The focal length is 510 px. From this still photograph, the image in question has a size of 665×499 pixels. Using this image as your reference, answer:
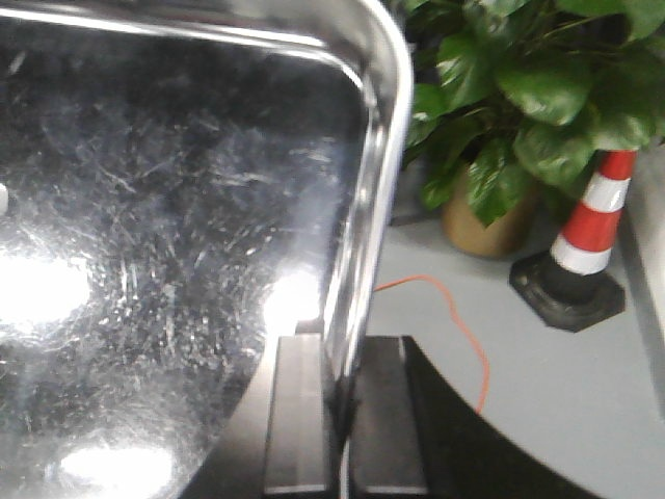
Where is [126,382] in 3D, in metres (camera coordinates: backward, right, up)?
(-0.160, -0.063, -0.046)

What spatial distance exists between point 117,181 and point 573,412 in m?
1.085

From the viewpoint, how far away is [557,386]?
1.034 m

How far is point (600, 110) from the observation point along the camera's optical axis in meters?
1.146

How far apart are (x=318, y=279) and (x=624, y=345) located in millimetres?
1167

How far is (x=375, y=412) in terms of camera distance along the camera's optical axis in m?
0.091

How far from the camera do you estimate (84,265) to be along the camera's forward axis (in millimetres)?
160

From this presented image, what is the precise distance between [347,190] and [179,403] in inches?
3.36

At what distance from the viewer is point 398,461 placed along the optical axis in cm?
8.0

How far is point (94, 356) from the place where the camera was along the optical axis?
16.0cm

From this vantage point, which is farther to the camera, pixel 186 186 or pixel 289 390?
pixel 186 186

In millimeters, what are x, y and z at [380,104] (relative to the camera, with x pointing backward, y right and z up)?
(-170, 17, 43)

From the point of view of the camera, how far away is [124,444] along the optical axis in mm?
160

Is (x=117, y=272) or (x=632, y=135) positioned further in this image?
(x=632, y=135)

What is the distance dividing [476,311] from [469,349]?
4.98 inches

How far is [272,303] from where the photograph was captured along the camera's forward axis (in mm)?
160

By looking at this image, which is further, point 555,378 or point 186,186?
point 555,378
